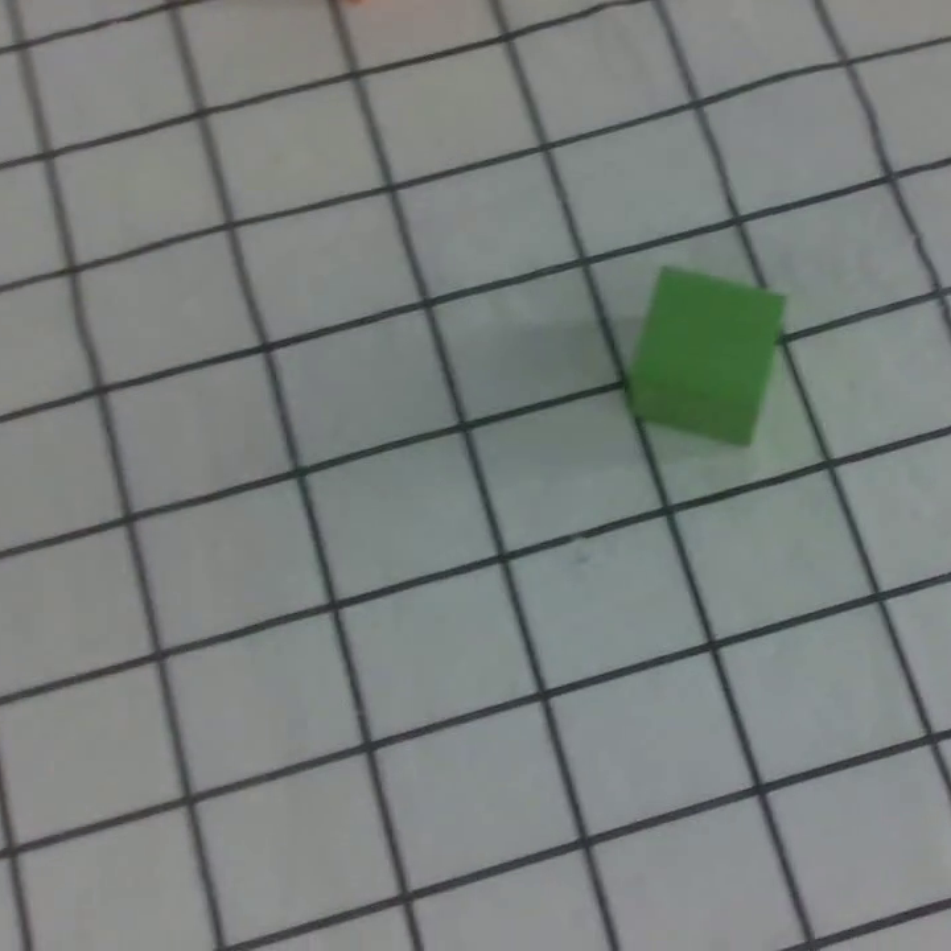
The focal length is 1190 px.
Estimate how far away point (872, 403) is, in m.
0.34
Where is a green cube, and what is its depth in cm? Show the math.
Pixel: (715, 318)
Edges: (685, 429), (723, 280)
Size in pixels = √((723 − 685)² + (429 − 280)²) = 154 px
Actual size ≈ 4.3 cm
Depth = focal length × actual size ÷ size in pixels = 1190 × 4.3 ÷ 154 = 33.2 cm
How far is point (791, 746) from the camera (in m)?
0.31
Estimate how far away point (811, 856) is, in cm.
30.7
